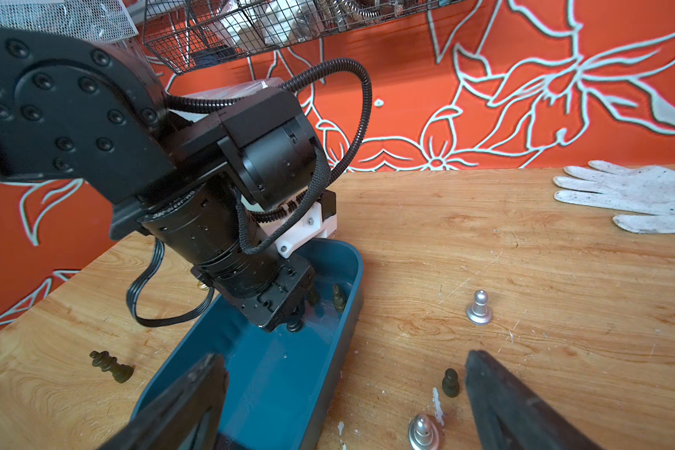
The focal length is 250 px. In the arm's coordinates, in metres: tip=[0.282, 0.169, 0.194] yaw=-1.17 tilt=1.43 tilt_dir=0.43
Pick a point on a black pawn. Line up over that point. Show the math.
Black pawn: pixel (450, 383)
Going straight down, the gripper lands: below the picture
Gap right in the picture ~ 0.061 m
Gap up in the picture ~ 0.061 m
Picture right, in the arm's axes = (cos(yaw), sin(yaw)) = (cos(-1.17), sin(-1.17)) = (0.390, -0.921)
Picture up, in the arm's axes = (-sin(yaw), cos(yaw)) = (0.921, 0.390)
Move = gap right * picture right + gap up * picture up = 0.061 * (0.390, -0.921) + 0.061 * (0.921, 0.390) = (0.080, -0.032) m
New position = tip + move = (0.282, 0.169) + (0.080, -0.032) = (0.362, 0.137) m
Distance to move = sqrt(0.080**2 + (-0.032)**2) = 0.086 m
Lined up before moving (within 0.02 m)? 0.086 >= 0.02, so no
